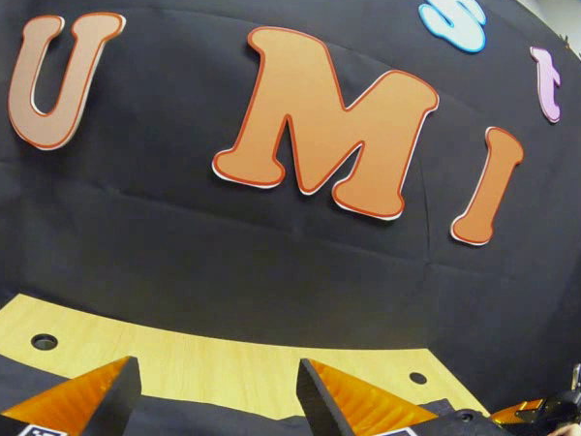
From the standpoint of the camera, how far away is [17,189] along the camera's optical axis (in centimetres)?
47.6

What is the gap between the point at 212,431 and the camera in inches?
14.49

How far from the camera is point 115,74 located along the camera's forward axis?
428mm

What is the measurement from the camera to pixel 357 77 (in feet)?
1.645

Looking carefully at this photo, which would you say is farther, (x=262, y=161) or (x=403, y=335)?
(x=403, y=335)

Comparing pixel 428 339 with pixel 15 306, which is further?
pixel 428 339

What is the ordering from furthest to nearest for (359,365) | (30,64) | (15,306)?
1. (359,365)
2. (15,306)
3. (30,64)

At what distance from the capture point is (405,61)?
1.655 feet

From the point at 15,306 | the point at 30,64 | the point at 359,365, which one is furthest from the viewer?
the point at 359,365

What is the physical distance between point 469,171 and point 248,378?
2.274 feet

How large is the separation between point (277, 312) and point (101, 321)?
1.362ft

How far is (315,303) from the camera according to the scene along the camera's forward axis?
0.668 metres

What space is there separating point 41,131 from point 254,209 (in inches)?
17.89

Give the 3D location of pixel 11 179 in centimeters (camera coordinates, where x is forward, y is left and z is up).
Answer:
(46.5, 59.3, 10.9)

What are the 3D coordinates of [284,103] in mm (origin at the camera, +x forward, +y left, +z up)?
(494, 3, 220)

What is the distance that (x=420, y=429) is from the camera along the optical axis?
72 millimetres

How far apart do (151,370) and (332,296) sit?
421 mm

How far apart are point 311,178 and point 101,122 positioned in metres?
0.395

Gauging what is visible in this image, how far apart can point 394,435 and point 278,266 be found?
0.548 metres

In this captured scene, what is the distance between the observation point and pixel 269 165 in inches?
20.78

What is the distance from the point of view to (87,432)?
0.063m

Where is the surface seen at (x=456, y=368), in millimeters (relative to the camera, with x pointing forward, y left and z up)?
(856, -621, -564)
